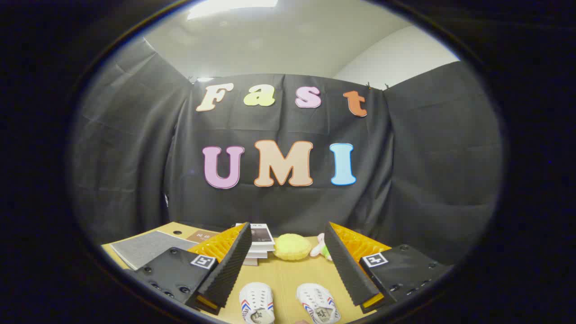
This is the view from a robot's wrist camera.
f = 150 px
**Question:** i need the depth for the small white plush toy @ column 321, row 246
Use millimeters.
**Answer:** 544 millimeters

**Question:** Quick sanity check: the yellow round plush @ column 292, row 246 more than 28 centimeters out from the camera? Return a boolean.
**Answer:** True

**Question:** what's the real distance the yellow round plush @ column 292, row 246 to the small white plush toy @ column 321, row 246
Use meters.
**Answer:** 0.132 meters

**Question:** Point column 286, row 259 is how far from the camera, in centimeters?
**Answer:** 48.7 centimeters

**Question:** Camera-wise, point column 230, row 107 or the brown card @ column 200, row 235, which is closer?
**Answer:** The brown card @ column 200, row 235

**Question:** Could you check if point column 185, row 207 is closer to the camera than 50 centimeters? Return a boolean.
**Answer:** False

